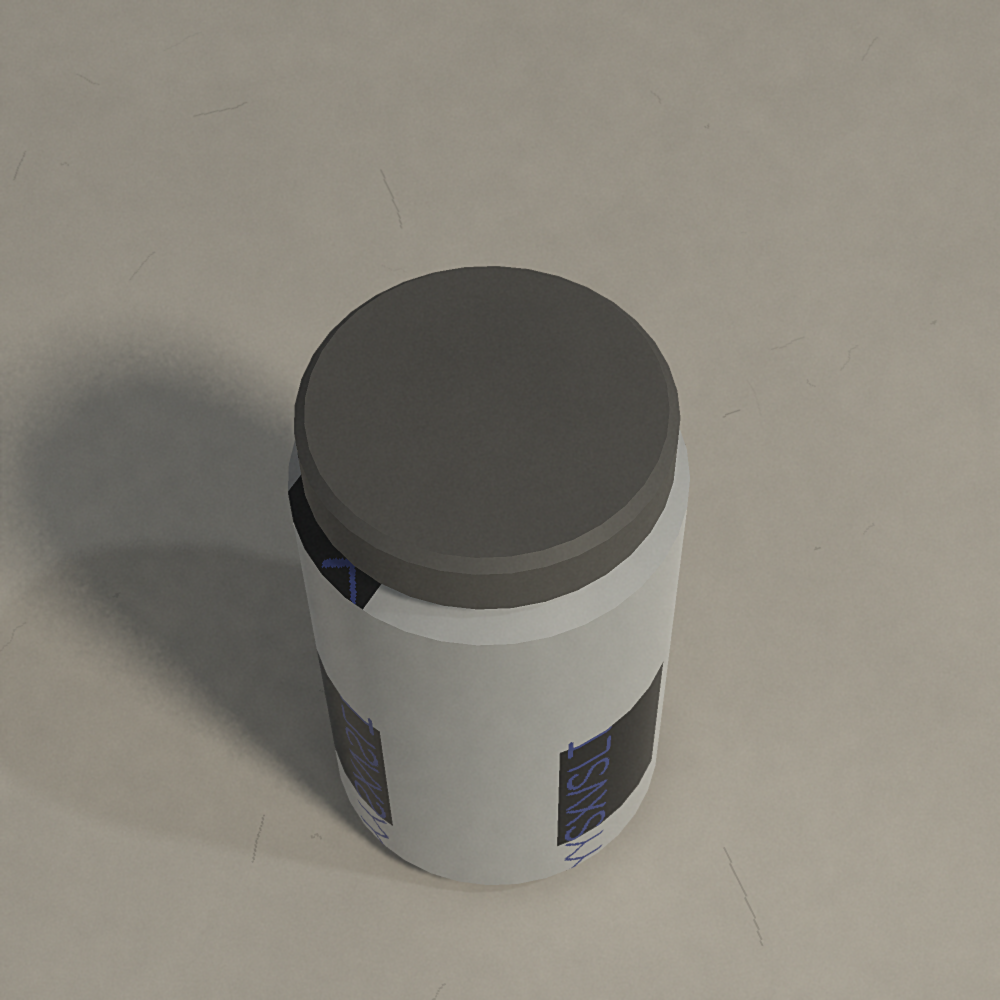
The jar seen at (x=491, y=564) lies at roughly 308 millimetres from the camera.
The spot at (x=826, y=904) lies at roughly 410 millimetres from the camera.
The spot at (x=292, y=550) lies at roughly 464 millimetres from the camera.
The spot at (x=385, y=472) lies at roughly 318 millimetres from the camera.
